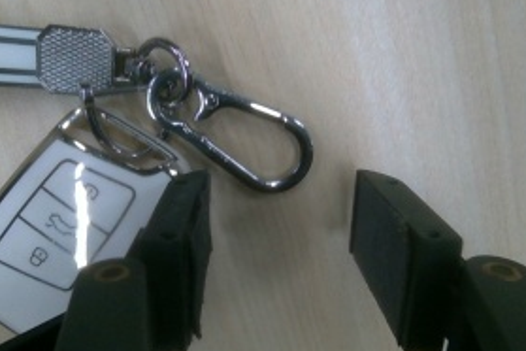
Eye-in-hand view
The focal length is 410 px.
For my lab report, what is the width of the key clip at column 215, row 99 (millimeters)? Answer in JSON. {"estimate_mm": 19}
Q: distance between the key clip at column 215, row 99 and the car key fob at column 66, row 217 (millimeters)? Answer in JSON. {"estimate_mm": 54}
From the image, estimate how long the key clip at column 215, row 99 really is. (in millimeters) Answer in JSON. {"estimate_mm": 48}
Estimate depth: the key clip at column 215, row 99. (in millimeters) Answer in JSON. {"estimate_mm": 112}
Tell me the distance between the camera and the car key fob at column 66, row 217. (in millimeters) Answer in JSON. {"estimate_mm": 117}
